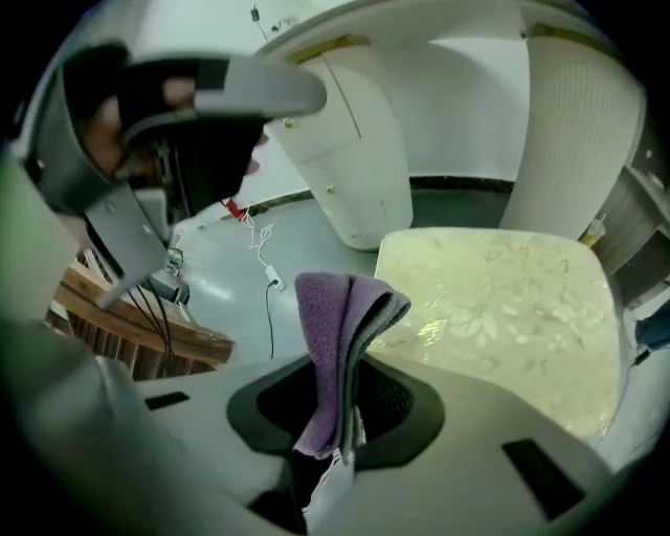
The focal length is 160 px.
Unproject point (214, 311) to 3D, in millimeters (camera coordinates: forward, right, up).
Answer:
(1056, -982, -327)

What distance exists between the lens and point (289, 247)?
102.9 cm

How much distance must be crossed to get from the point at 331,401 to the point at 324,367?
0.087 feet

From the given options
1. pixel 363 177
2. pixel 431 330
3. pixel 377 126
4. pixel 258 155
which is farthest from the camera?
pixel 258 155

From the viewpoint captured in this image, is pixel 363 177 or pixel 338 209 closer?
pixel 363 177

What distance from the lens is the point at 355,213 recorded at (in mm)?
539

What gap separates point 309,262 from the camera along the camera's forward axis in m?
0.881

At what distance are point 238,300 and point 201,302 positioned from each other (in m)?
0.665

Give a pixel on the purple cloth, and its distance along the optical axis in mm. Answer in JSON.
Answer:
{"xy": [333, 336], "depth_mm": 84}

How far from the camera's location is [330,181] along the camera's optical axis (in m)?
0.441

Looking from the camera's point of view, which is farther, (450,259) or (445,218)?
(445,218)

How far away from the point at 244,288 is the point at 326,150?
1.009 meters

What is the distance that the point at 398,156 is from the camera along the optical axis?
41.7 centimetres

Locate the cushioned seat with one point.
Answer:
(504, 305)

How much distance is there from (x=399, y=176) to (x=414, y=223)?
1.040 feet

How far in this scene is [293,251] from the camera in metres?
0.988

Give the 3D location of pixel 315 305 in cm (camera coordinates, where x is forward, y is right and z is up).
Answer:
(9.1, -1.3, -2.0)

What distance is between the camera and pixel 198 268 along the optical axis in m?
1.652

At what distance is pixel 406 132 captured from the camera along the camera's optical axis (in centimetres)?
57.0
